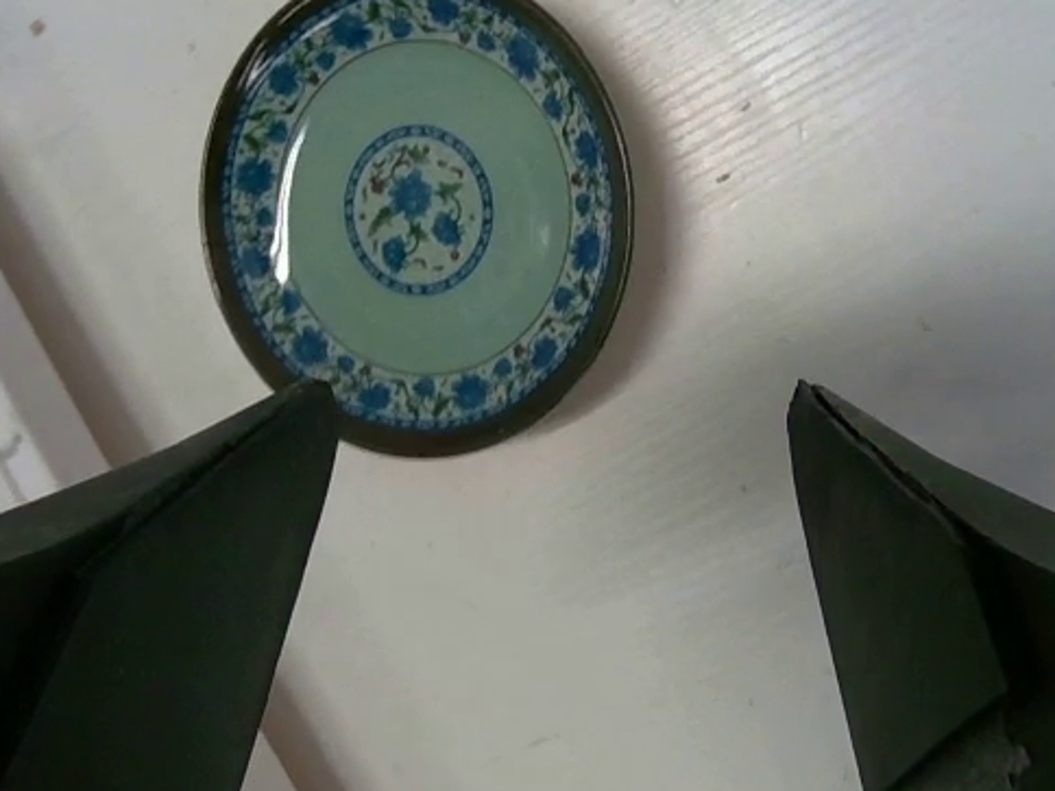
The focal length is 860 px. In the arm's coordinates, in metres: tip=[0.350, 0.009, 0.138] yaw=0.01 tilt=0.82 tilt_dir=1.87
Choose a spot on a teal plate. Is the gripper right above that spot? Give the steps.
Teal plate: pixel (415, 192)
Where the gripper would land: (693, 320)
Error right in the image ≈ -0.088 m
Error up in the image ≈ 0.039 m
Image right, in the arm's axes = (cos(yaw), sin(yaw)) = (cos(0.01), sin(0.01)) = (1.000, 0.010)
Image up, in the arm's axes = (-sin(yaw), cos(yaw)) = (-0.010, 1.000)
Move = error right × image right + error up × image up = -0.088 × (1.000, 0.010) + 0.039 × (-0.010, 1.000) = (-0.088, 0.038) m
Goal = tip + move = (0.350, 0.009) + (-0.088, 0.038) = (0.262, 0.047) m
Length of the move = √((-0.088)² + 0.038²) = 0.096 m
Lined up (within 0.02 m)? 0.096 ≥ 0.02, so no
